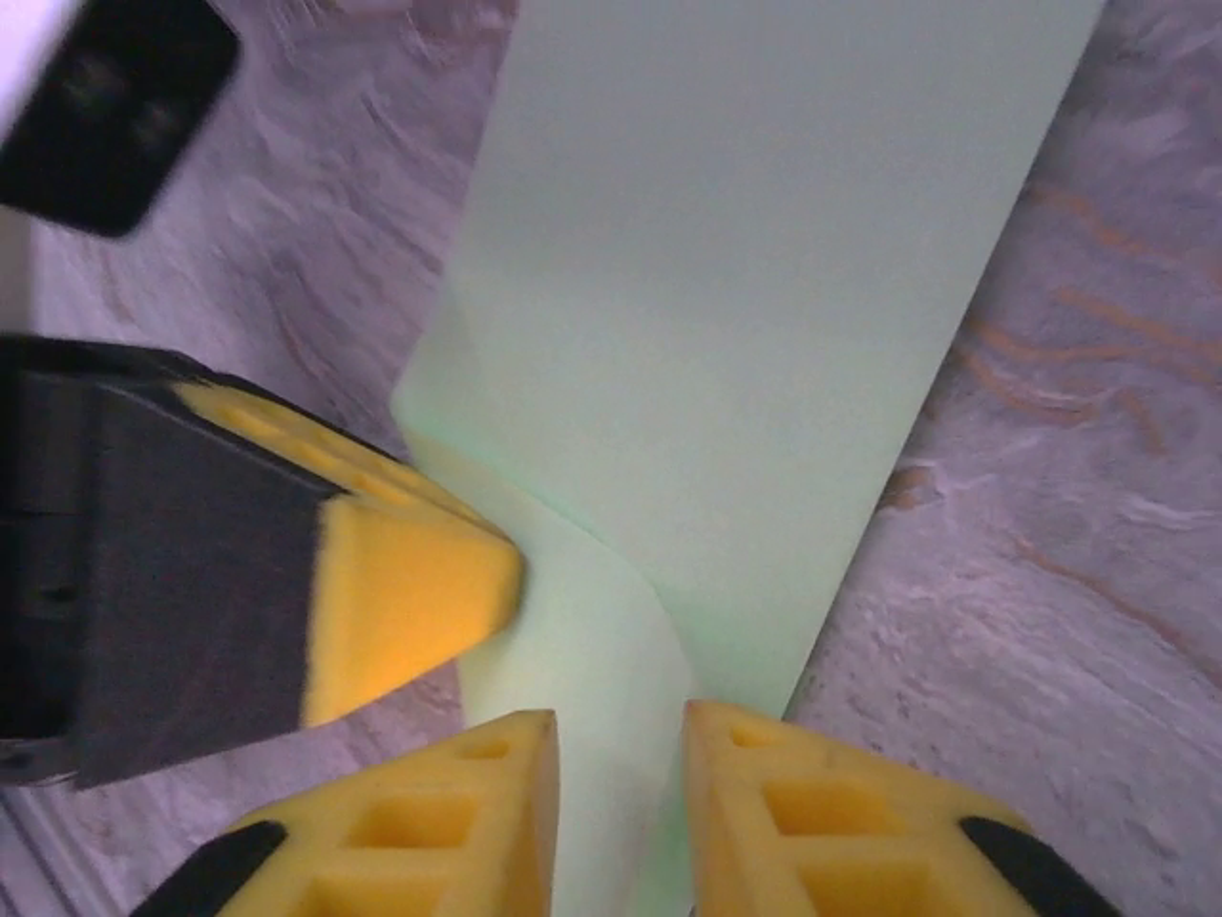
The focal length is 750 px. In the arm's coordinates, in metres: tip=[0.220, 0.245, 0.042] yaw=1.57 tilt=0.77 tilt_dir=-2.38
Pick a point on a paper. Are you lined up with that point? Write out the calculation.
Paper: at (739, 205)
Spot straight below the gripper: (721, 697)
Offset right in the image ≈ 0.007 m
Offset up in the image ≈ 0.077 m
Image right, in the arm's axes = (cos(yaw), sin(yaw)) = (cos(1.57), sin(1.57)) = (0.001, 1.000)
Image up, in the arm's axes = (-sin(yaw), cos(yaw)) = (-1.000, 0.001)
Move = offset right × image right + offset up × image up = 0.007 × (0.001, 1.000) + 0.077 × (-1.000, 0.001) = (-0.077, 0.007) m
Goal = tip + move = (0.220, 0.245) + (-0.077, 0.007) = (0.143, 0.252) m
Distance to move = √((-0.077)² + 0.007²) = 0.077 m
Lined up (within 0.02 m)? 0.077 ≥ 0.02, so no
